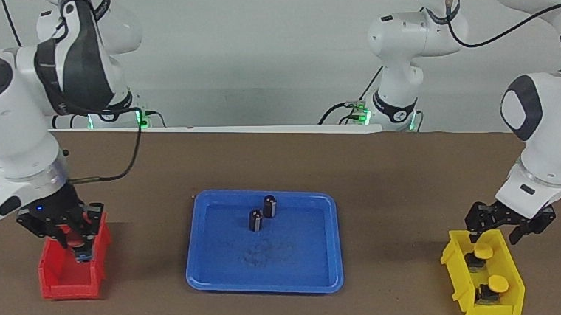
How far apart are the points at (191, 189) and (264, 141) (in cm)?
25.2
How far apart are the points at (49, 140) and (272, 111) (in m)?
1.534
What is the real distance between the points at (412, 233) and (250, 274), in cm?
39.2
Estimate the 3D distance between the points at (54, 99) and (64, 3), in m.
0.151
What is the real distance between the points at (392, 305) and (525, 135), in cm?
41.8
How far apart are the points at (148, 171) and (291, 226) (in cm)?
39.2
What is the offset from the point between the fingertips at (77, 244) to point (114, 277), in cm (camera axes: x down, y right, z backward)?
8.1, 1.2, -17.0
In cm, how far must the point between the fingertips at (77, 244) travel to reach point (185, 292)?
25.5
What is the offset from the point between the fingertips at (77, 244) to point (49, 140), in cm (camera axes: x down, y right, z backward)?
-14.4, 5.3, 23.2
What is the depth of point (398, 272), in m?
0.998
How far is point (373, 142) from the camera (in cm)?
122.5
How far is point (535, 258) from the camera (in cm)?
102.4
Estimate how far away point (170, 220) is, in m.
1.069
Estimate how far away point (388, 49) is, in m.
1.137
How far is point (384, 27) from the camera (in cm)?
110.9
